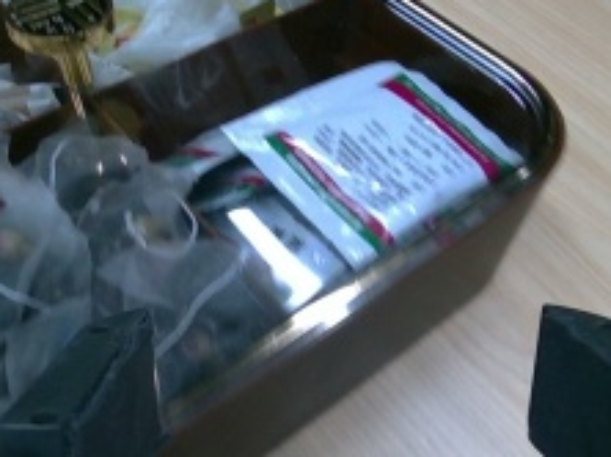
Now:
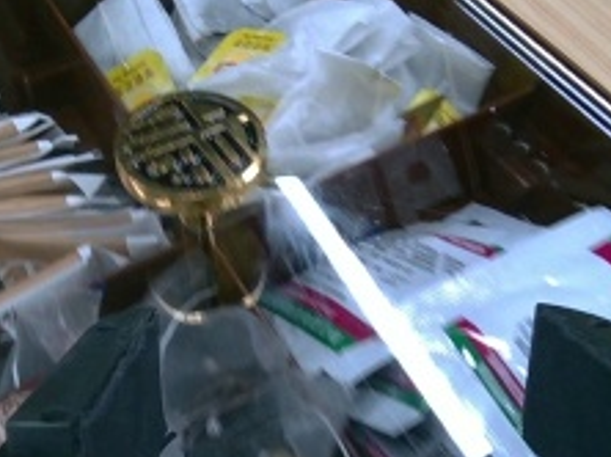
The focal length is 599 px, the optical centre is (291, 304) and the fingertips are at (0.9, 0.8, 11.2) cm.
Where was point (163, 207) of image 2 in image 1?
[41, 48]
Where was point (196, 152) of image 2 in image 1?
[63, 15]
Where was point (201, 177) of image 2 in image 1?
[66, 28]
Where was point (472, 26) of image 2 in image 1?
out of view
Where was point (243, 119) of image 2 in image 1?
out of view
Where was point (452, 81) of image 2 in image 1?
out of view
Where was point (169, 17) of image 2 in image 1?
out of view
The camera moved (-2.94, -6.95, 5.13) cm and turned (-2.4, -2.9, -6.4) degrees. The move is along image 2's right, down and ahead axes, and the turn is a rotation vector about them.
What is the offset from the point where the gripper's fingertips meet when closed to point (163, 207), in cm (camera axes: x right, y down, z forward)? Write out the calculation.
Match in image 1: (41, 48)
Lens distortion: small
With the camera's turn undone = (41, 48) rotated by (2.4, 2.9, 6.4) degrees = (103, -2)
Shift in y = -2 - 207 = -209 px
Pixels from centre = -2 - 304 = -306 px
Depth = (focal length * move down - pixels from centre * move ahead) / shift = (599 * (-6.95) - (-306) * 5.13) / (-209) = (-4163.05 - (-1569.78)) / (-209) = -2593.27 / (-209) = 12.4 cm
Right of the camera = (x - centre x) * depth / focal length = (163 - 291) * 12.4 / 599 = -2.6 cm
Down from the camera = (y - centre y) * depth / focal length = (207 - 304) * 12.4 / 599 = -2.0 cm
Offset = (right, down, depth) - fingertips = (-2.6, -2.0, 12.4) - (0.9, 0.8, 11.2) = (-3.5, -2.8, 1.2) cm
Would the fingertips close on that exact spot? no
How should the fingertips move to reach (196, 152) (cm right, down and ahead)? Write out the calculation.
Match in image 1: (63, 15)
Lens distortion: small
With the camera's turn undone = (63, 15) rotated by (2.4, 2.9, 6.4) degrees = (127, -34)
Shift in y = -34 - 152 = -186 px
Pixels from centre = -34 - 304 = -338 px
Depth = (focal length * move down - pixels from centre * move ahead) / shift = (599 * (-6.95) - (-338) * 5.13) / (-186) = (-4163.05 - (-1733.94)) / (-186) = -2429.11 / (-186) = 13.1 cm
Right of the camera = (x - centre x) * depth / focal length = (196 - 291) * 13.1 / 599 = -2.1 cm
Down from the camera = (y - centre y) * depth / focal length = (152 - 304) * 13.1 / 599 = -3.3 cm
Offset = (right, down, depth) - fingertips = (-2.1, -3.3, 13.1) - (0.9, 0.8, 11.2) = (-3.0, -4.1, 1.9) cm
Would the fingertips close on that exact spot? no
